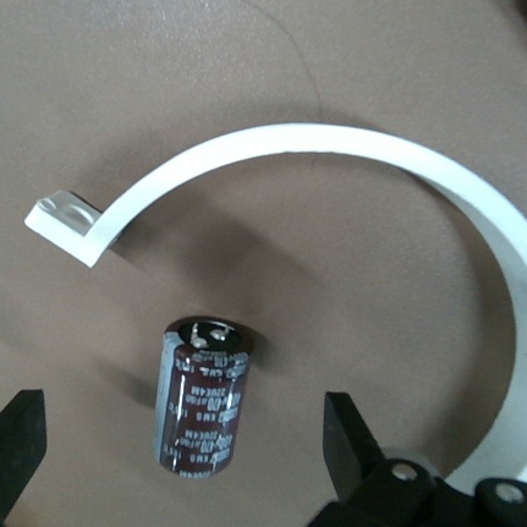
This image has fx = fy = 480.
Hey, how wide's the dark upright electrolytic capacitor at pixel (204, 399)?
The dark upright electrolytic capacitor at pixel (204, 399) has a width of 2.7 centimeters.
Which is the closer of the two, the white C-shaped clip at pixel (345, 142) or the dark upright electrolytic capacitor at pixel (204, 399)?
From the camera's viewpoint, the closer of the white C-shaped clip at pixel (345, 142) and the dark upright electrolytic capacitor at pixel (204, 399) is the white C-shaped clip.
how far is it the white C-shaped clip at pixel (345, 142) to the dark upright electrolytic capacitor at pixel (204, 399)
A string stretched from the white C-shaped clip at pixel (345, 142) to the dark upright electrolytic capacitor at pixel (204, 399) would measure 8.9 centimeters.
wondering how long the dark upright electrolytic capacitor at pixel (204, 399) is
The object referred to as the dark upright electrolytic capacitor at pixel (204, 399) is roughly 5.3 centimeters long.
